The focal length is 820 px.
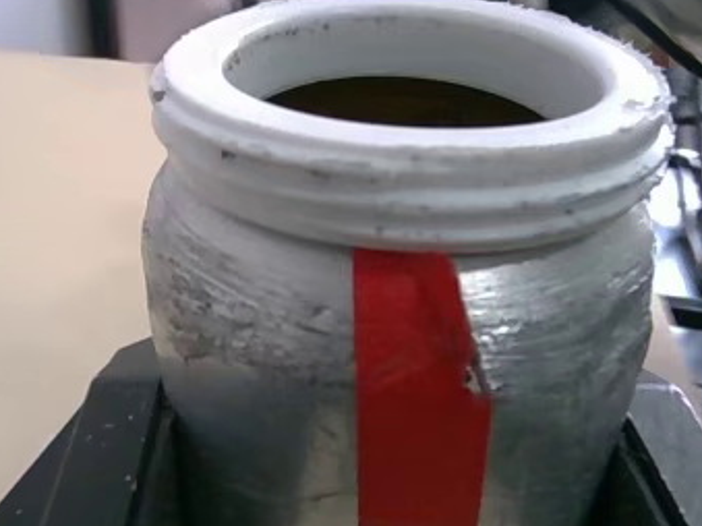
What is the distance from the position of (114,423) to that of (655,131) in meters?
0.050

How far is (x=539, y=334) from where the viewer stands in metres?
0.059

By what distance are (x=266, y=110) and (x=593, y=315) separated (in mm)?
28

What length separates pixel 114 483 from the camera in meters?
0.064

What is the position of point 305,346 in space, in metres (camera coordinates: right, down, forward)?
(-0.003, 0.006, 0.058)

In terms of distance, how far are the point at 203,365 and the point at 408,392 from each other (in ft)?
0.055

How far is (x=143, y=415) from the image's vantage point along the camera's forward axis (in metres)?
0.071

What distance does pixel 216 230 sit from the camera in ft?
0.199

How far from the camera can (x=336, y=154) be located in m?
0.055

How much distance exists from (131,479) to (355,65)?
42 mm

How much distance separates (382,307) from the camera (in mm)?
57

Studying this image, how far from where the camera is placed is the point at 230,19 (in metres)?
0.073

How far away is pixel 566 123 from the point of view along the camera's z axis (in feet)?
0.197

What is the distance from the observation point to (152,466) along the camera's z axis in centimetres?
6.7

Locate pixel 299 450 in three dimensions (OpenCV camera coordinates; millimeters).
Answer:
(-4, 14, 62)

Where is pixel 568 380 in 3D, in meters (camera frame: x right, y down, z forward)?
(0.016, 0.009, 0.061)
